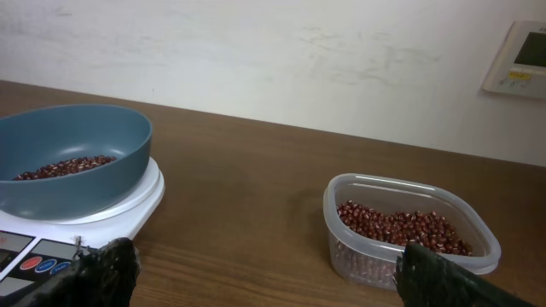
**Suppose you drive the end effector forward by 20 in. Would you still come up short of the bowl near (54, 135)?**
no

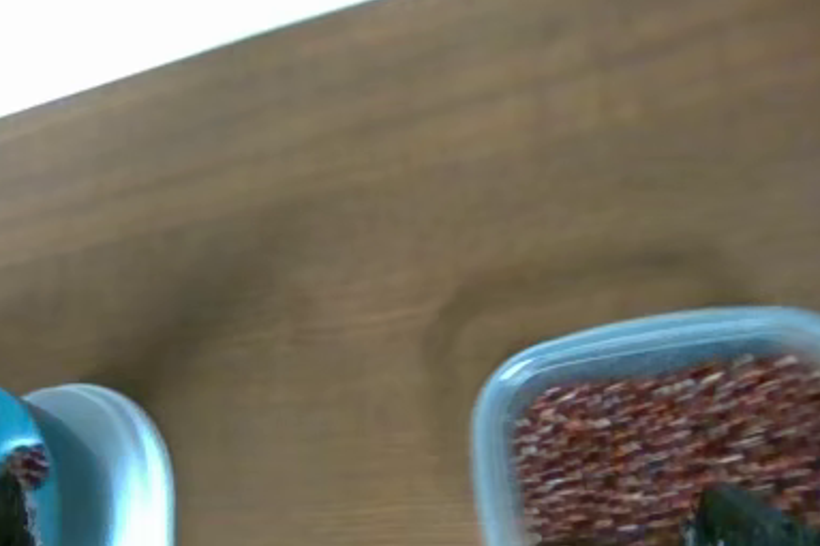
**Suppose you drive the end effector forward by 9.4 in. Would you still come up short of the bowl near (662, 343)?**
no

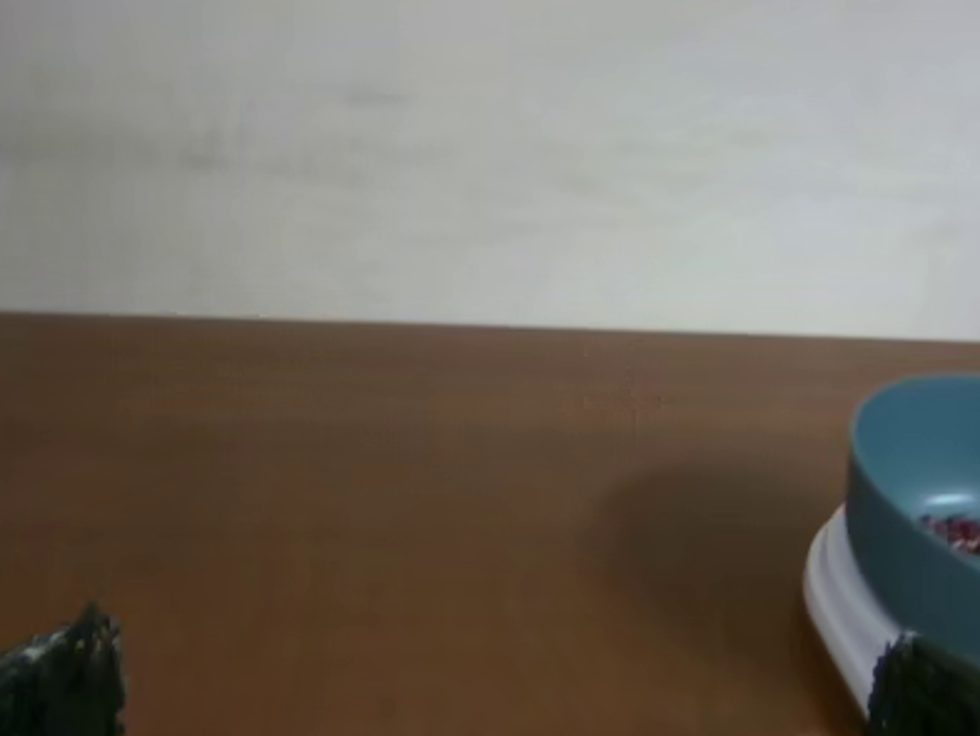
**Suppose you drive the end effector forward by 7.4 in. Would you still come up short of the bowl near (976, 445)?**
yes

